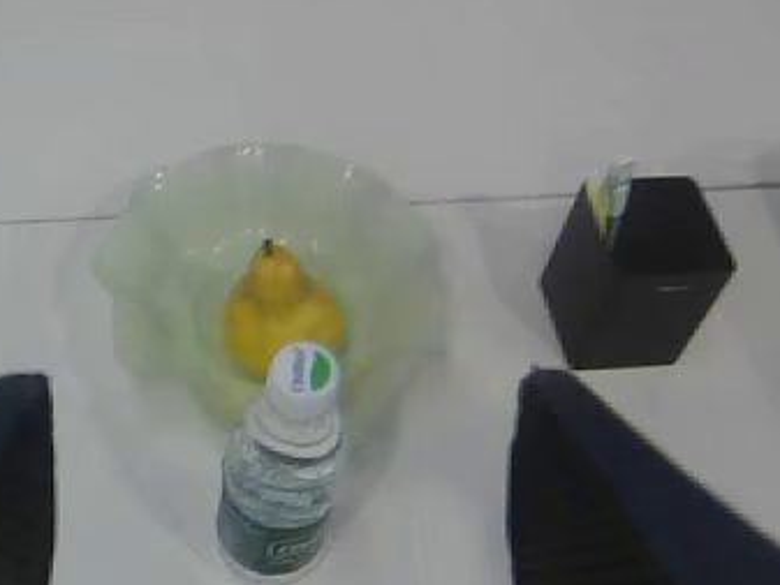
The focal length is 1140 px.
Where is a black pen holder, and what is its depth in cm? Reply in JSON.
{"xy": [628, 297], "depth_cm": 67.1}
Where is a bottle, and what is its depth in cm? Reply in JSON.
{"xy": [278, 468], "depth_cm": 53.7}
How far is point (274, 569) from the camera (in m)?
0.60
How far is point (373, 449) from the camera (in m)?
0.69
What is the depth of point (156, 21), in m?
0.94
